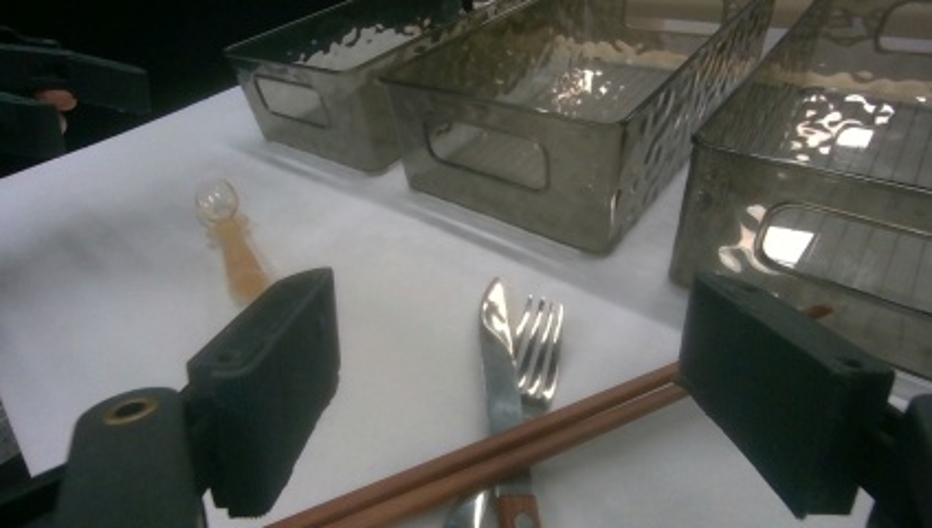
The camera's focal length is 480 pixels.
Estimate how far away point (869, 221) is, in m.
0.16
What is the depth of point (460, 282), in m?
0.26
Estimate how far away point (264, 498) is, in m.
0.07
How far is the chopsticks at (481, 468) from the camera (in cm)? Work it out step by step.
Real size ≈ 1.4 cm
Edge pixels: (472, 445), (487, 484)
Size in the image = √((487 - 472)² + (484 - 445)²) = 42 px
Distance from the camera = focal length · real size / size in the image = 480 · 1.4 / 42 = 16.0 cm
